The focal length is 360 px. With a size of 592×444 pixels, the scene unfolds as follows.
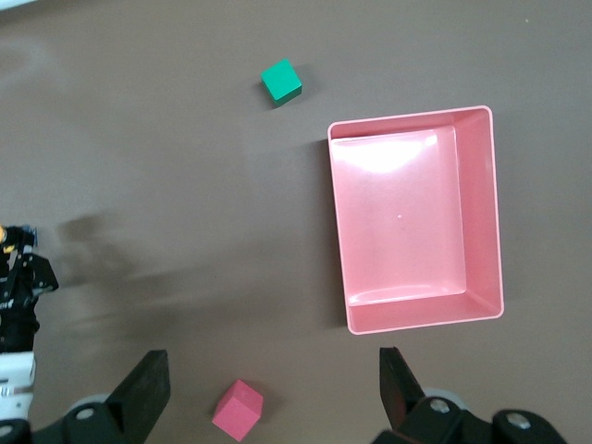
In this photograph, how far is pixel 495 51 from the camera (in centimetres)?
59.7

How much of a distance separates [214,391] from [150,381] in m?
0.599

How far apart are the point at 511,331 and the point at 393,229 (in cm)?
29.3

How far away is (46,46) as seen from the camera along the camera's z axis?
0.591m

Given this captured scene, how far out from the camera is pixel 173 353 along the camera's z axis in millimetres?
654

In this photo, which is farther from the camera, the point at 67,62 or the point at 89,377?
the point at 89,377

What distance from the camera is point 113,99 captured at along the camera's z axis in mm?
602

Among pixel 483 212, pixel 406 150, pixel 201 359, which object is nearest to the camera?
pixel 483 212

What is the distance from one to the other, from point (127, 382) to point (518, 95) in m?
0.705

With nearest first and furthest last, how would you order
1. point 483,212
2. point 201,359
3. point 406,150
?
point 483,212, point 406,150, point 201,359

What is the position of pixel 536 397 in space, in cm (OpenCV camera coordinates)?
(44.8, 32.8, 66.8)

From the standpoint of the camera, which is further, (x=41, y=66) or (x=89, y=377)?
(x=89, y=377)

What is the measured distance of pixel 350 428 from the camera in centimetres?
67.3

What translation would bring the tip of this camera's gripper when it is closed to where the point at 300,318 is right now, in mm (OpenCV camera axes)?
(14, 113, 484)

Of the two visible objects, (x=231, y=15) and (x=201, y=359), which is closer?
(x=231, y=15)

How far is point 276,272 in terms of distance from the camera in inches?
25.11

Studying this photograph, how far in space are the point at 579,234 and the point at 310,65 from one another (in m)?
0.561

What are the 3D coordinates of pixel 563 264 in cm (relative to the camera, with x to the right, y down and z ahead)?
(47.9, 7.3, 63.9)

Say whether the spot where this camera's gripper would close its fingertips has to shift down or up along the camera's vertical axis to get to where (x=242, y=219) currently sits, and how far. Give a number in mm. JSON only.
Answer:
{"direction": "up", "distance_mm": 66}

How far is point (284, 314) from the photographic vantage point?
64.7cm

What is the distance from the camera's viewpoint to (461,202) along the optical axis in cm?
62.4

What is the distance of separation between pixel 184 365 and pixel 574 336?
72.2cm

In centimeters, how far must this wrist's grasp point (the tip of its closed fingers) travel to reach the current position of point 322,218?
47.2

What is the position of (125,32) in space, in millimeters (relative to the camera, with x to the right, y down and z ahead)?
(-288, -317, 590)

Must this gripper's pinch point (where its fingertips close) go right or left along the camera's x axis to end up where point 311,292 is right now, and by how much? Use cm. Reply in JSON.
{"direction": "right", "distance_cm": 3.4}

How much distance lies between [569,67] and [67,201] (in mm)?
891

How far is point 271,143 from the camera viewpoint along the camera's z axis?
61.2 cm
